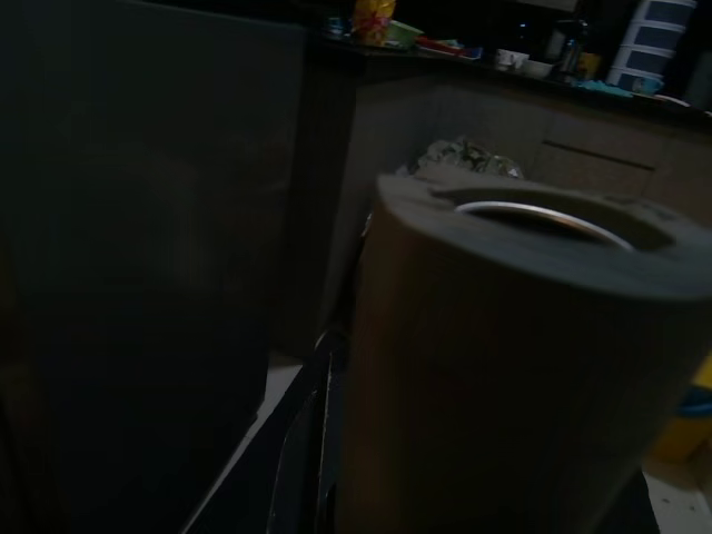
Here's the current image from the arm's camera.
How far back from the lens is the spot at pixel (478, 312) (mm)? 60
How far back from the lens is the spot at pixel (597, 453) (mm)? 68
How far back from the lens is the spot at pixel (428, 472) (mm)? 70
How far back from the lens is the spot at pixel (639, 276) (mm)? 61
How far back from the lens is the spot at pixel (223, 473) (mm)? 890
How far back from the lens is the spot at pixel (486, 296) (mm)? 60
